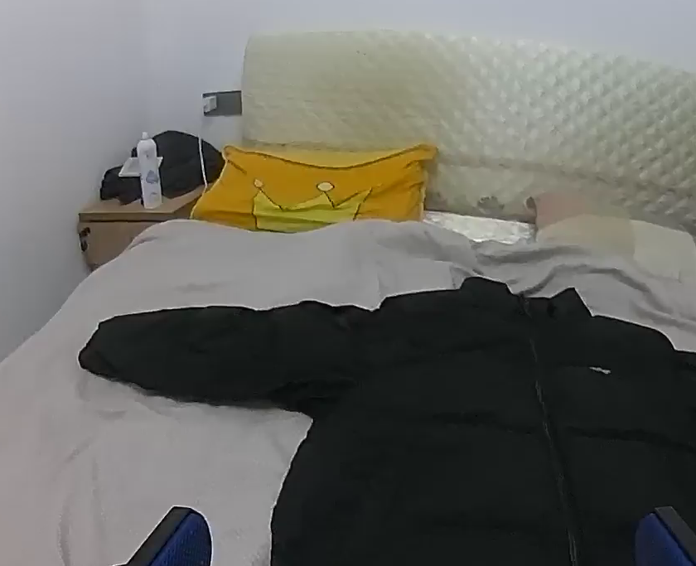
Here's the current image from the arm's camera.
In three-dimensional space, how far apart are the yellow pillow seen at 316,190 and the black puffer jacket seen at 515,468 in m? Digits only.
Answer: 1.02
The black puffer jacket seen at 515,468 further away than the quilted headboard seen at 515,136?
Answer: no
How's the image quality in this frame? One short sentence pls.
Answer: The room is evenly lit but the image is a bit soft and grainy.
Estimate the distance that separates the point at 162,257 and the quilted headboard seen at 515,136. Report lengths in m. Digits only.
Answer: 0.98
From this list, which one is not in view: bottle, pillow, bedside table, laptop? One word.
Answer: Laptop
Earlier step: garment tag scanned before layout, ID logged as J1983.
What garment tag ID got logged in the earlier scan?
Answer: ID J1983
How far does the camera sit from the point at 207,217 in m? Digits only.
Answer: 1.36
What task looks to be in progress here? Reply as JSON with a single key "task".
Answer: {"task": "folding or handling a garment laid out on a bed"}
